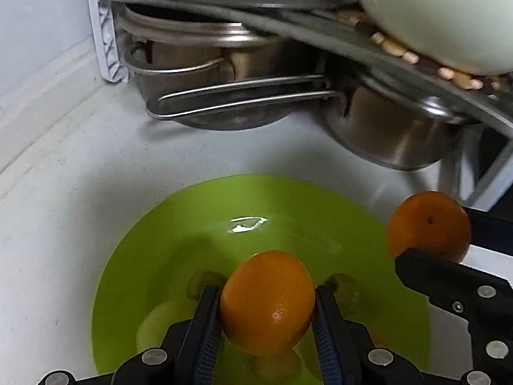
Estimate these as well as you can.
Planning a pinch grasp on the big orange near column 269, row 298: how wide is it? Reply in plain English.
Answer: The big orange near column 269, row 298 has a width of 30 mm.
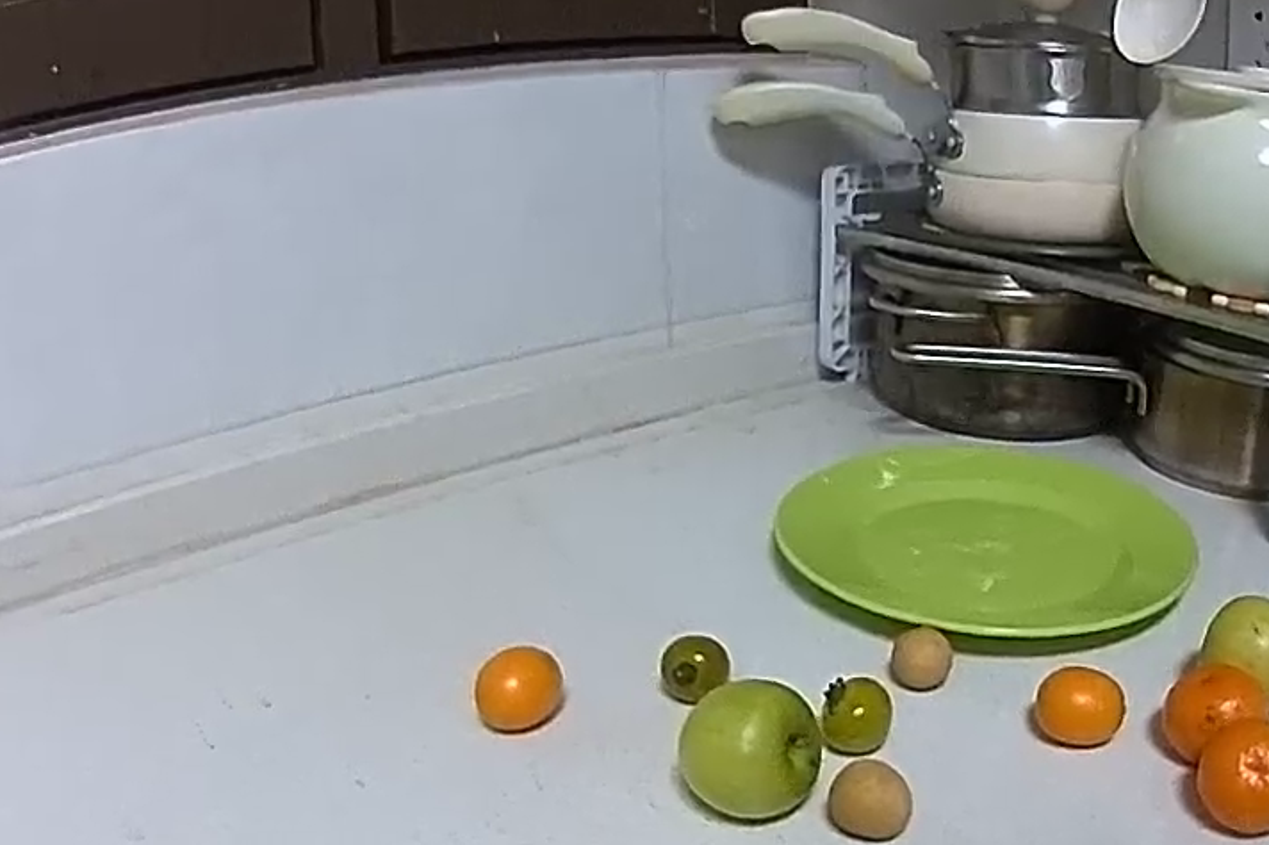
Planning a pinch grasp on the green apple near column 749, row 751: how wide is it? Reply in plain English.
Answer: The green apple near column 749, row 751 has a width of 50 mm.
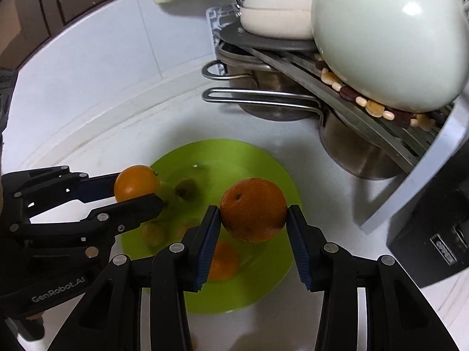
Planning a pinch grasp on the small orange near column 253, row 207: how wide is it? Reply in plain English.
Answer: The small orange near column 253, row 207 has a width of 39 mm.
